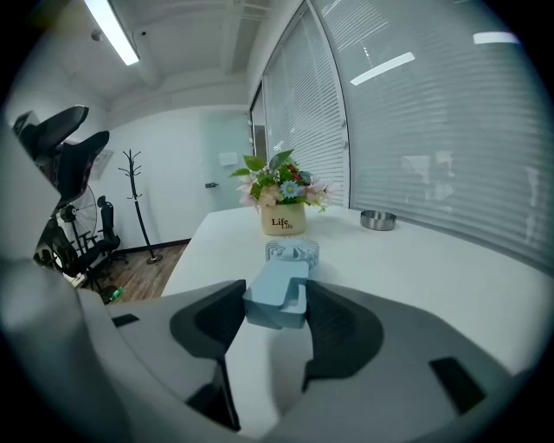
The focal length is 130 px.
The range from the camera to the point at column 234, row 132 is 192 cm.
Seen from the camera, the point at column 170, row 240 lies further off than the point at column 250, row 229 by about 156 cm.
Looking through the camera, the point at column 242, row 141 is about 201 cm away.
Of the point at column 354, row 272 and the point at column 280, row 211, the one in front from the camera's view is the point at column 354, row 272.
